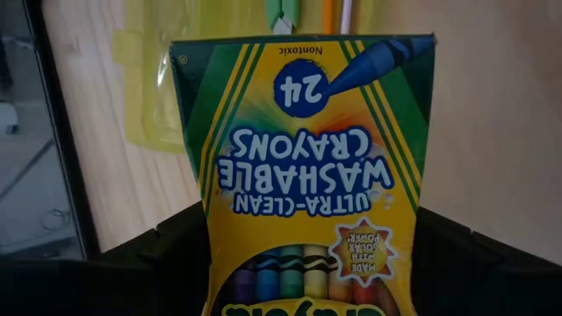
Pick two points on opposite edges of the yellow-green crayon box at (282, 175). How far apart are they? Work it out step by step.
True size ≈ 7.0 cm
Endpoints: (195, 175), (421, 175)
Size in pixels = 421 − 195 = 226 px
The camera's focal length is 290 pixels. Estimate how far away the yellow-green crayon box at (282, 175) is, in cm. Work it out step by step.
Depth = focal length × true size / size in pixels = 290 × 7.0 / 226 = 9.0 cm
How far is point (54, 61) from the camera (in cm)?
46.0
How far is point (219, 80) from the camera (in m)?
0.08
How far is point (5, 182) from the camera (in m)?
0.52
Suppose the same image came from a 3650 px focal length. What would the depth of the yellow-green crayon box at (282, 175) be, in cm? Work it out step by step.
Depth = focal length × true size / size in pixels = 3650 × 7.0 / 226 = 113.1 cm
